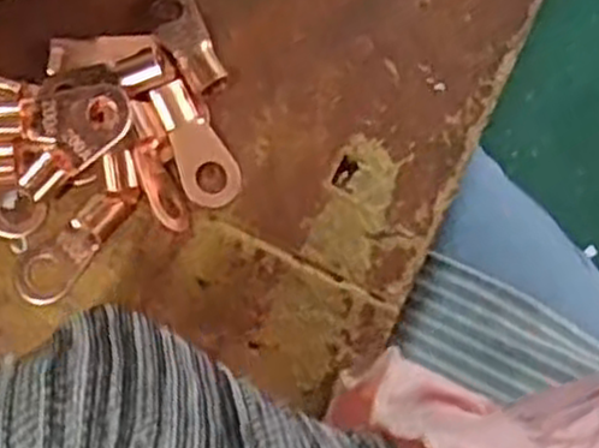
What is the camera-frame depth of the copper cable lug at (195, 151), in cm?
28.4
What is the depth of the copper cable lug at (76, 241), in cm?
27.7
